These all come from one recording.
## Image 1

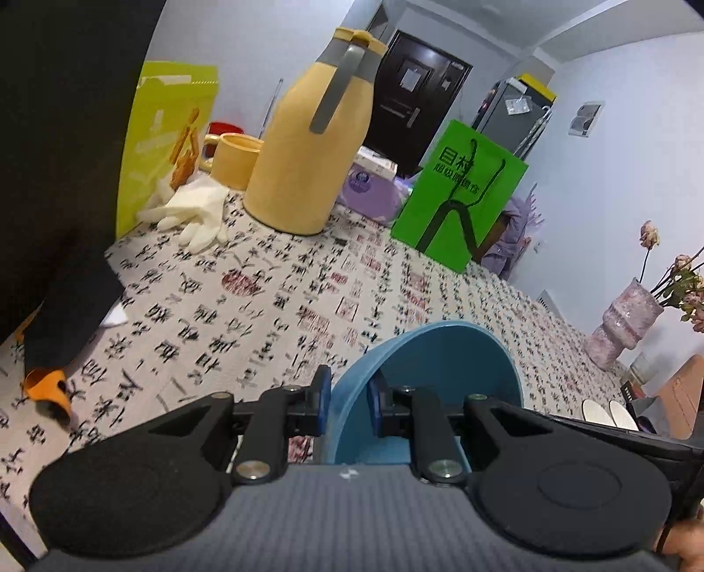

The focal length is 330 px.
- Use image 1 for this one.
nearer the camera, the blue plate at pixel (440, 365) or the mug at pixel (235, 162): The blue plate
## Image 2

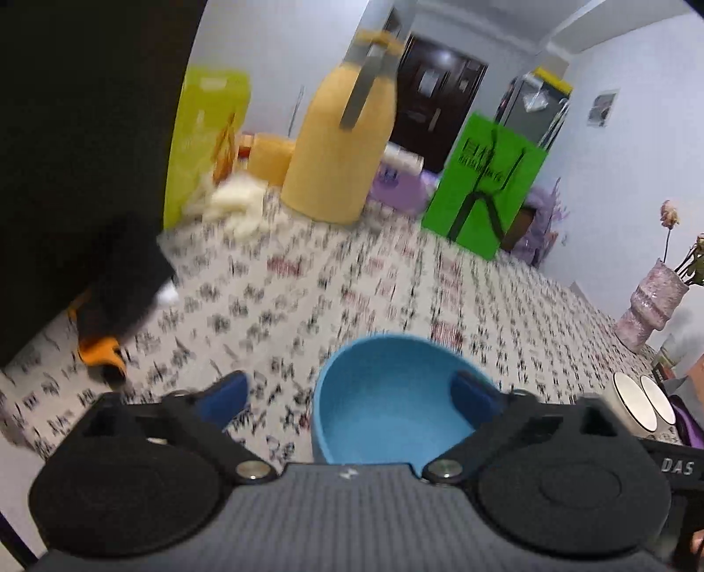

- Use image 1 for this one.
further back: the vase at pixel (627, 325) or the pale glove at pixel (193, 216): The vase
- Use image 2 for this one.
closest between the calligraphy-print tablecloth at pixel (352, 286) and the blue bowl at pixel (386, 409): The blue bowl
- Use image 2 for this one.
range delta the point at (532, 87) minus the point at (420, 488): 2.268 m
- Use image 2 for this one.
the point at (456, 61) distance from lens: 3.746 m
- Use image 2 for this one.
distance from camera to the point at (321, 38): 2.171 m
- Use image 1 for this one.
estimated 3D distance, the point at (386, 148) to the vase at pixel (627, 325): 4.591 m
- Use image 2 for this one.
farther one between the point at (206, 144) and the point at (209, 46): The point at (209, 46)
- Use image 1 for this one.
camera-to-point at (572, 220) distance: 1.644 m
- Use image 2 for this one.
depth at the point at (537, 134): 2.534 m
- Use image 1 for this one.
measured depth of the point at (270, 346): 0.304 m
